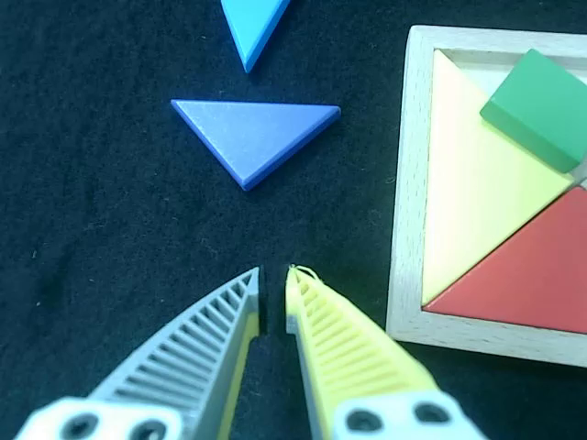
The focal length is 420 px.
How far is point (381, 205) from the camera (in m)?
0.15
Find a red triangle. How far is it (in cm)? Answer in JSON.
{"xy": [530, 281], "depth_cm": 13.8}
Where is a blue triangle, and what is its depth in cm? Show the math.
Location: (251, 137)
Edges: (252, 186), (256, 103)
Size in the image = sqrt((256 - 252)^2 + (186 - 103)^2) = 83 px
Physical size: about 3.2 cm
Depth = focal length * physical size / size in the image = 420 * 3.2 / 83 = 16.2 cm
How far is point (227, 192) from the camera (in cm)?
15.9
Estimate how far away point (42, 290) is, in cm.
15.6
